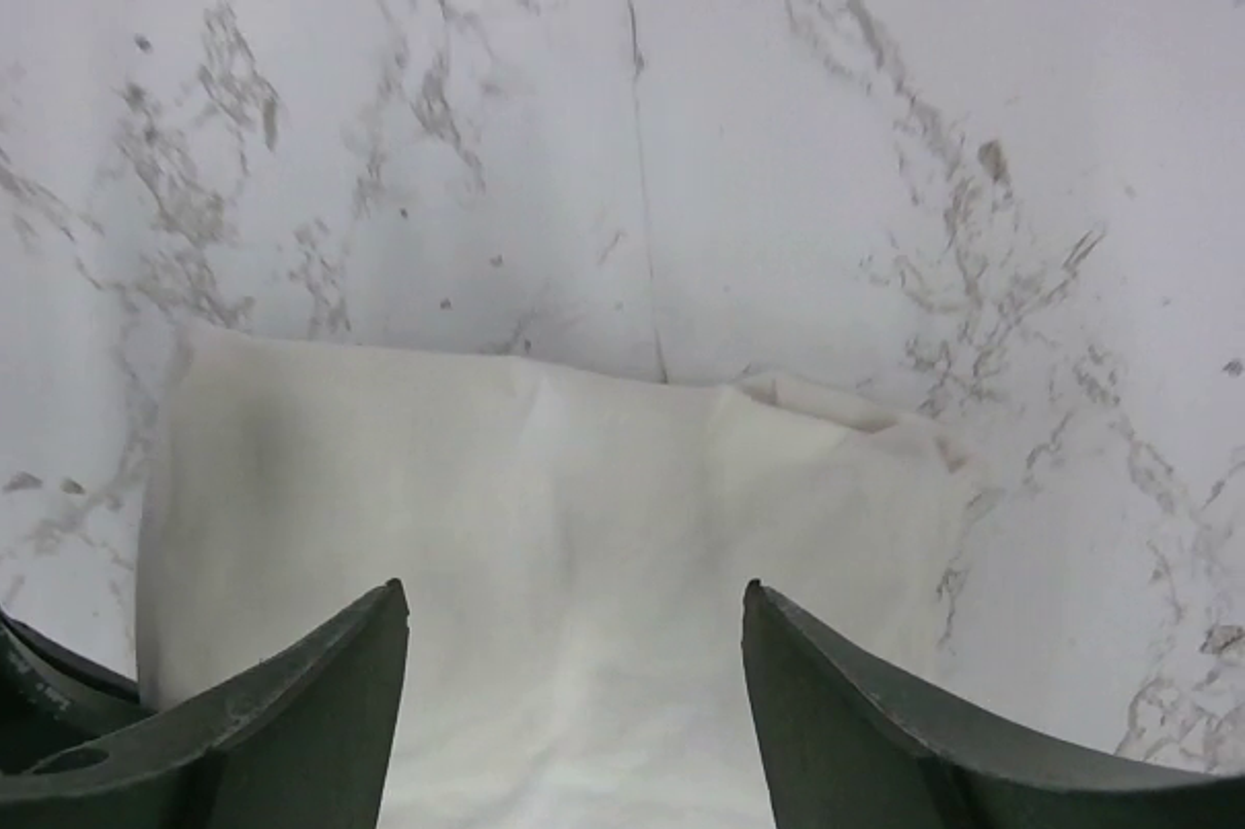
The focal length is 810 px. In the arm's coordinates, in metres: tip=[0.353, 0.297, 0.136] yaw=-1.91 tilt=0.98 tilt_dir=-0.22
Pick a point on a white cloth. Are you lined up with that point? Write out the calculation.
White cloth: pixel (575, 525)
Where the gripper would land if lowered vertically: (631, 598)
Gap right in the picture ≈ -0.016 m
Gap up in the picture ≈ 0.022 m
Picture right, in the arm's axes = (cos(yaw), sin(yaw)) = (cos(-1.91), sin(-1.91)) = (-0.333, -0.943)
Picture up, in the arm's axes = (-sin(yaw), cos(yaw)) = (0.943, -0.333)
Move = gap right × picture right + gap up × picture up = -0.016 × (-0.333, -0.943) + 0.022 × (0.943, -0.333) = (0.026, 0.008) m
New position = tip + move = (0.353, 0.297) + (0.026, 0.008) = (0.379, 0.305) m
Length of the move = √(0.026² + 0.008²) = 0.027 m
Lined up (within 0.02 m)? 0.027 ≥ 0.02, so no
